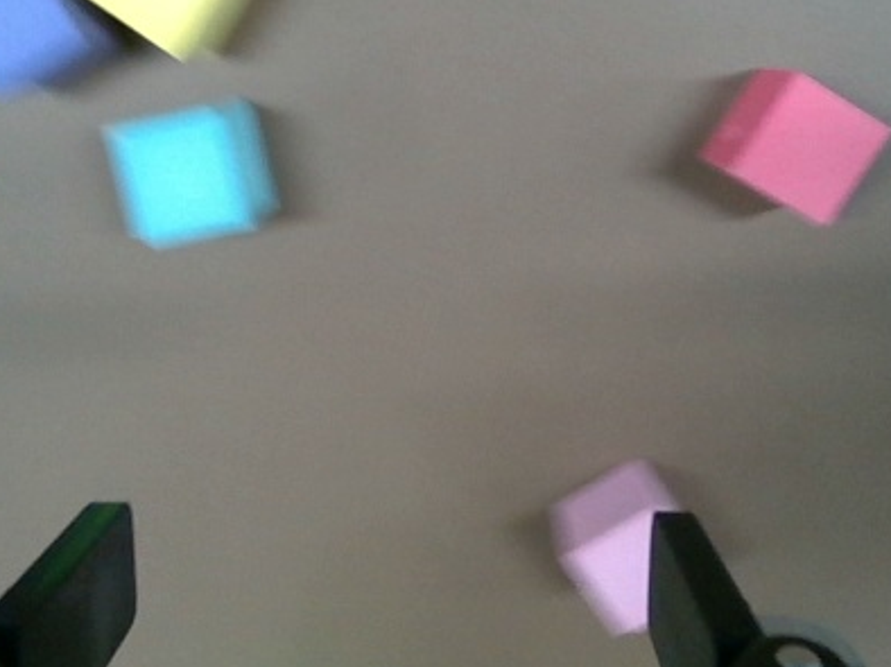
In this photo, is the pink block at (x=604, y=518) on the right or the left side of the gripper?

right

In this photo, which way must the pink block at (x=604, y=518) travel vertically to reach the pink cube at (x=794, y=143): up or down?

up

To avoid the pink cube at (x=794, y=143), does the gripper go right or left?

left

Does pushing the gripper 700 mm ahead make its fingertips undershoot the pink cube at (x=794, y=143)?

No

Assess: does a 800 mm forward motion of the gripper take the fingertips past the pink block at (x=604, y=518)?

Yes

